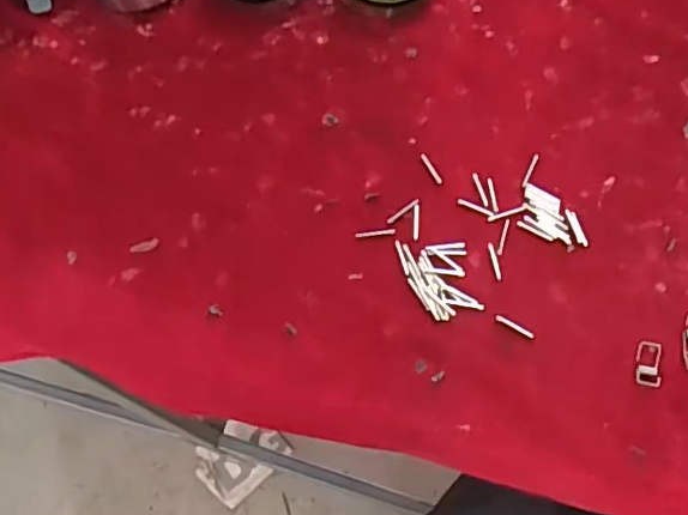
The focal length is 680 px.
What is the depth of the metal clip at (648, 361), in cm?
32.1
